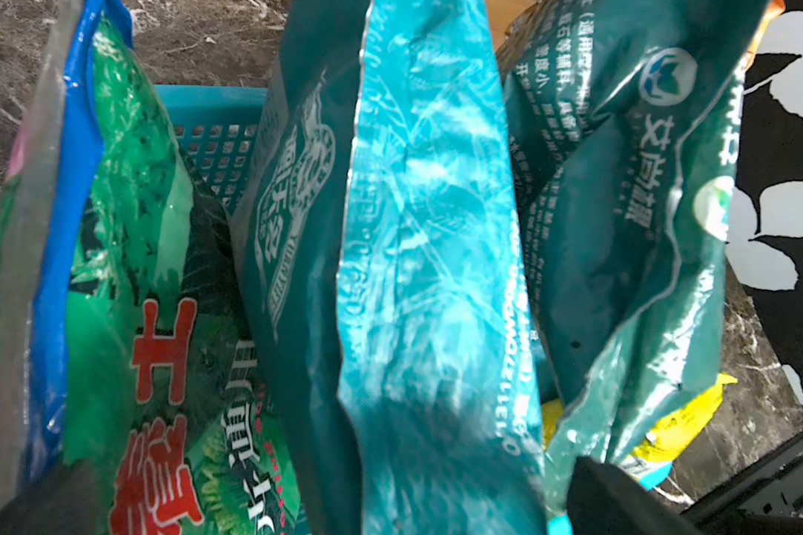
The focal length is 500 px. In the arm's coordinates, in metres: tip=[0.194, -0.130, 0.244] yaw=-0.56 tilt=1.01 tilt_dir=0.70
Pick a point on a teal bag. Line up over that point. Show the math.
Teal bag: pixel (376, 218)
Where the gripper would land: (331, 485)
Gap right in the image ≈ 0.003 m
Gap up in the image ≈ 0.047 m
Image right, in the arm's axes = (cos(yaw), sin(yaw)) = (cos(-0.56), sin(-0.56)) = (0.847, -0.531)
Image up, in the arm's axes = (-sin(yaw), cos(yaw)) = (0.531, 0.847)
Move = gap right × image right + gap up × image up = 0.003 × (0.847, -0.531) + 0.047 × (0.531, 0.847) = (0.027, 0.038) m
Target = tip + move = (0.194, -0.130) + (0.027, 0.038) = (0.221, -0.092) m
Length of the move = √(0.027² + 0.038²) = 0.047 m
Lined up already (within 0.02 m)? 0.047 ≥ 0.02, so no
